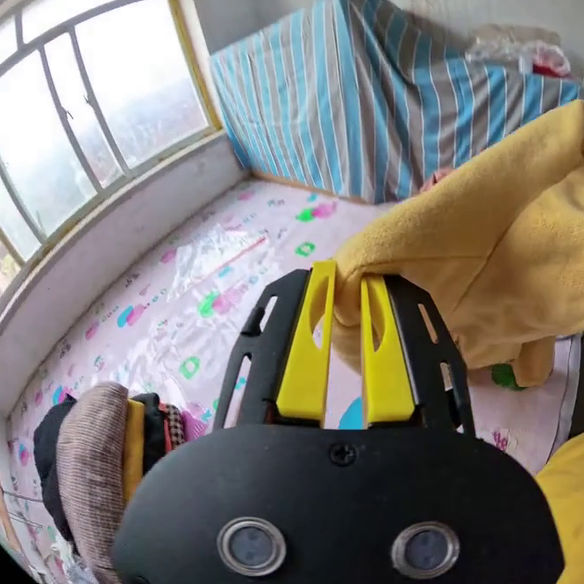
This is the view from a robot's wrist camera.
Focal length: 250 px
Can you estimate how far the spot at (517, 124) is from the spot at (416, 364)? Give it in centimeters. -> 89.1
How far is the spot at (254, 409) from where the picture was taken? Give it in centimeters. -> 6.7
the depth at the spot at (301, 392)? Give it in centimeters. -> 7.0
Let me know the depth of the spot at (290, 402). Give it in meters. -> 0.068
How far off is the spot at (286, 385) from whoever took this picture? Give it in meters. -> 0.072
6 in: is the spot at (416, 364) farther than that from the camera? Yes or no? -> no
